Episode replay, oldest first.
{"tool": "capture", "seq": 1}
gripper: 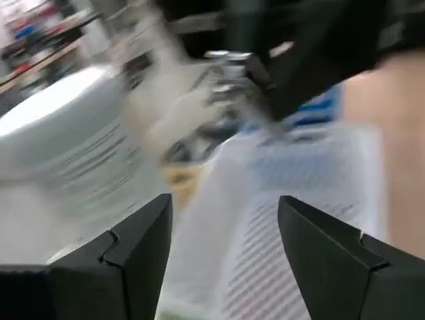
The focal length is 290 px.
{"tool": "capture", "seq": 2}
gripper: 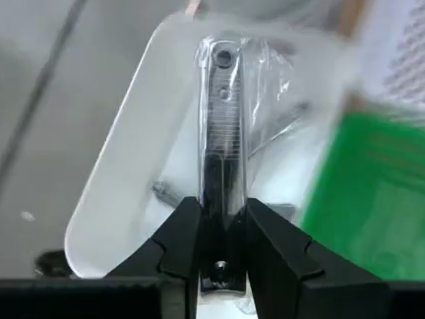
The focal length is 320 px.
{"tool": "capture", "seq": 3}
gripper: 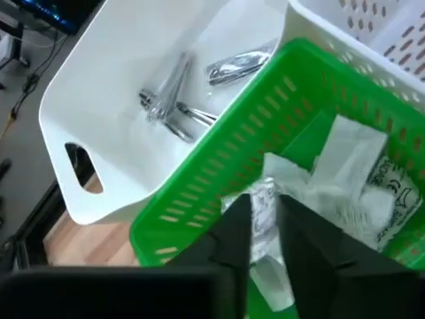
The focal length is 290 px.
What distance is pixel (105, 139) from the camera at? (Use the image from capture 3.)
~27 centimeters
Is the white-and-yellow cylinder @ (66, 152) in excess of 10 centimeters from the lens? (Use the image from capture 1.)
Yes
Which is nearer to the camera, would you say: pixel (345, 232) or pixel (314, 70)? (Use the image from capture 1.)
Pixel (345, 232)
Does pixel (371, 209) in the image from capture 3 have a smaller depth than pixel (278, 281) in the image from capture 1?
Yes
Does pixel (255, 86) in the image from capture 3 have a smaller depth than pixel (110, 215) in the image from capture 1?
Yes
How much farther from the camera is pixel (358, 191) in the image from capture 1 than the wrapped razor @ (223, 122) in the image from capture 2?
20 centimeters
